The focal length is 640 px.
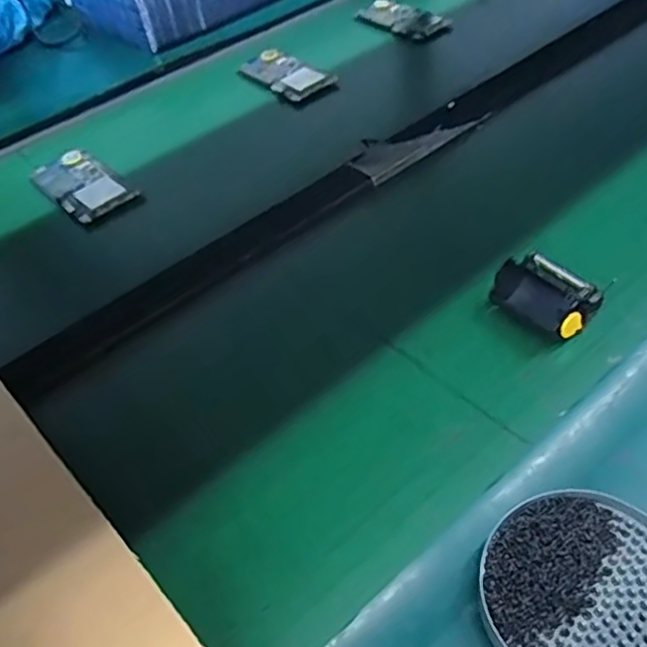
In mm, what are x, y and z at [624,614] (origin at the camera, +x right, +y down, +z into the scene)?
(161, 155, 308)

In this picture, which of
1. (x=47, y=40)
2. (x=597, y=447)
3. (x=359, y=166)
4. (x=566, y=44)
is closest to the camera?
(x=597, y=447)

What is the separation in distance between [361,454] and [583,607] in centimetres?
16.7

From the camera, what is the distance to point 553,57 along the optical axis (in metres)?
0.796

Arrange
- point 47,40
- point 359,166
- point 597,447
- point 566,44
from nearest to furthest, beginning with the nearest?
point 597,447 < point 359,166 < point 566,44 < point 47,40

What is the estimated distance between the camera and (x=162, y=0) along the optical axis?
848mm

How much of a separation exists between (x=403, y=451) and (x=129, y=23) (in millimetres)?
702

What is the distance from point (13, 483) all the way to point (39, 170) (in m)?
0.428

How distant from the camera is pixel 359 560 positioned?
0.364 meters

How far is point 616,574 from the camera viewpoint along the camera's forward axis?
323 millimetres

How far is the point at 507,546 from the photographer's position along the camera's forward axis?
33.8 centimetres

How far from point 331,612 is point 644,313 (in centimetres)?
32.6

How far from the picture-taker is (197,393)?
1.551ft

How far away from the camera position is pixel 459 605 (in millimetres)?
334

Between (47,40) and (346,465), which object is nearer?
(346,465)

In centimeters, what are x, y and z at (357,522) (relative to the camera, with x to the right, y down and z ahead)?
(2.2, 12.4, 38.3)

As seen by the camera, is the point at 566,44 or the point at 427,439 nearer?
the point at 427,439

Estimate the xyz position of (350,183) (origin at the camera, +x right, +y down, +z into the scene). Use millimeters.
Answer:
(29, -128, 632)

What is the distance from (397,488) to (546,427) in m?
0.110

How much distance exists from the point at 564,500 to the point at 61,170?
589 mm

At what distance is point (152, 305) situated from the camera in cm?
54.1

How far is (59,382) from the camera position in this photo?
0.483 metres
